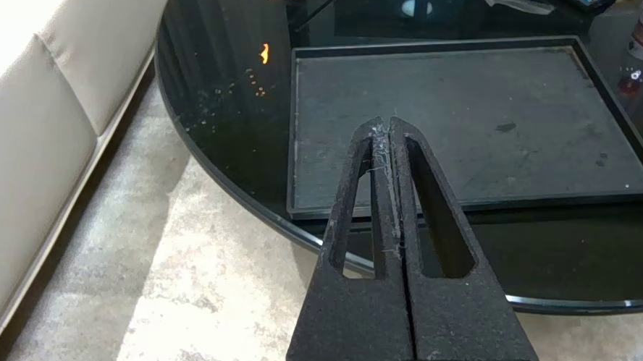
The tray at (461, 116) is at a depth of 514 mm.
Judging by eye, the spot at (181, 174) is 1092 mm from the camera.
Measured from the camera, the closer of the spot at (311, 149) and the spot at (227, 81) is the spot at (311, 149).
